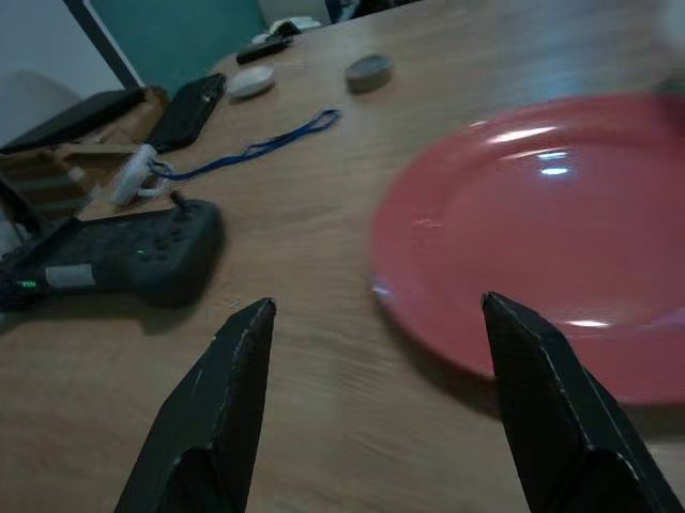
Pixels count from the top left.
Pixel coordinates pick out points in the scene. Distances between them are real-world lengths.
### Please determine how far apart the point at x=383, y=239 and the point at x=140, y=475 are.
approx. 19.9 cm

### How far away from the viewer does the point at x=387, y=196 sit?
approx. 28.0 cm

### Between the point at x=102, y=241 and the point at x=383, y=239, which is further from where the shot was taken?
the point at x=102, y=241

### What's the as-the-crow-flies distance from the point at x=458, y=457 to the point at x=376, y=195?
approx. 19.5 cm

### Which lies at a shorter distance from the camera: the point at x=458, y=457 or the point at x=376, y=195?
the point at x=458, y=457

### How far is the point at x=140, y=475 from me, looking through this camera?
approx. 6.3 cm

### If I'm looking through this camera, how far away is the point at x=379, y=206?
approx. 27.4 cm

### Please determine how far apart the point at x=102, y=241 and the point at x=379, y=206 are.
approx. 22.3 cm

